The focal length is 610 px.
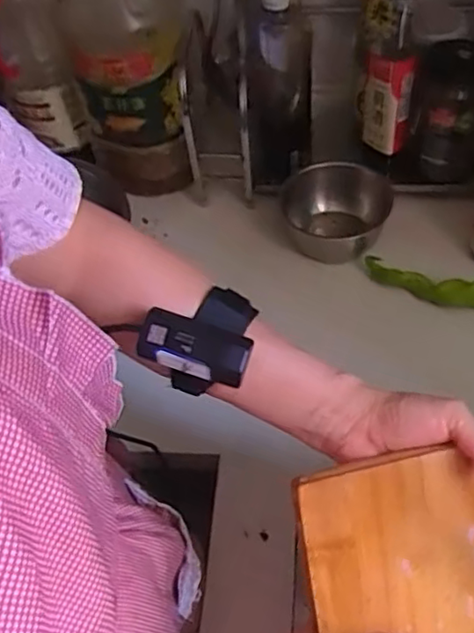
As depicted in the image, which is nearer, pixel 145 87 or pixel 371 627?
pixel 371 627

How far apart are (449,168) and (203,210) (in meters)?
0.36

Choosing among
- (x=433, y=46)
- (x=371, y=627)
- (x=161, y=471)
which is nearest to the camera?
(x=371, y=627)

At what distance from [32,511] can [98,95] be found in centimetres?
69.9

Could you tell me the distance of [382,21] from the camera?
81.9cm

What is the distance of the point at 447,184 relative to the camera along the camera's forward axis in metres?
0.87

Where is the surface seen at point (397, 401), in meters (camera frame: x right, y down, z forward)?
(0.110, 0.060, 0.406)

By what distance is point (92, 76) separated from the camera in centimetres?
83.0

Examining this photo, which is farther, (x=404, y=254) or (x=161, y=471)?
(x=404, y=254)

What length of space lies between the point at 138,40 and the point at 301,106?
0.765 ft

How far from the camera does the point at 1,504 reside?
0.24 meters

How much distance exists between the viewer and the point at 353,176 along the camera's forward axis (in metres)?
0.85

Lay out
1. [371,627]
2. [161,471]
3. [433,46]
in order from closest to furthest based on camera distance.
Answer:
[371,627]
[161,471]
[433,46]

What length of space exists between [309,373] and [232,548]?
36.5 cm

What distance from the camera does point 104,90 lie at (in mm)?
837

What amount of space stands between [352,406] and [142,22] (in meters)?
0.57

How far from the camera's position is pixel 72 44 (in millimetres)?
809

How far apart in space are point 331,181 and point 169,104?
0.23 m

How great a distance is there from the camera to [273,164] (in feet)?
3.14

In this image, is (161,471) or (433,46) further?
(433,46)

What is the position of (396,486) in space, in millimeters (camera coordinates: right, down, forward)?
(107, 114, 387)

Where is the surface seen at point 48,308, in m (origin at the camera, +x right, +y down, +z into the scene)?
(-0.084, -0.001, 0.292)

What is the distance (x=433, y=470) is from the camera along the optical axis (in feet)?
1.29
